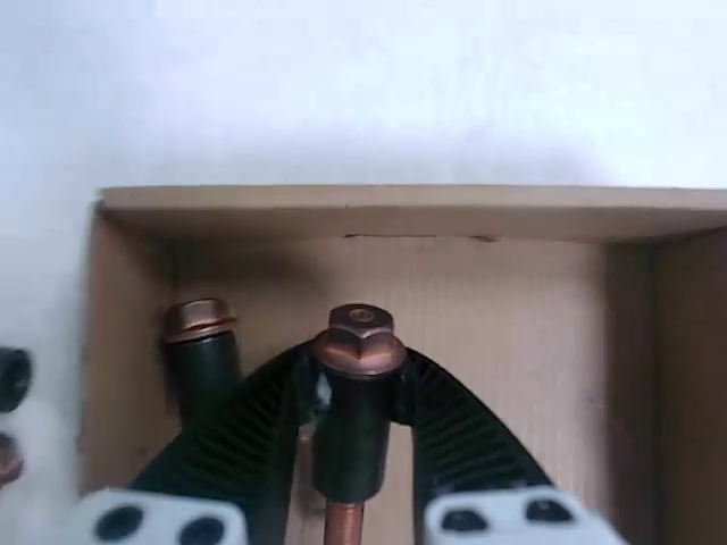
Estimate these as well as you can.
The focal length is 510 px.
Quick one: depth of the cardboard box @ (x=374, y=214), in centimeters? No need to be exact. 12
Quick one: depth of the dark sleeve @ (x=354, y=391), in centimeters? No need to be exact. 12
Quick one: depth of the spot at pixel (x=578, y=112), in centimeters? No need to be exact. 17
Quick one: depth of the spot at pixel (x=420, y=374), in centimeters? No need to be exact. 12
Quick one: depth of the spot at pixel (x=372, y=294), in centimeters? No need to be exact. 16
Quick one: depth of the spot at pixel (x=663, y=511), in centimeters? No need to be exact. 16
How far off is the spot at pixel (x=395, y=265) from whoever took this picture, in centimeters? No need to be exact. 16
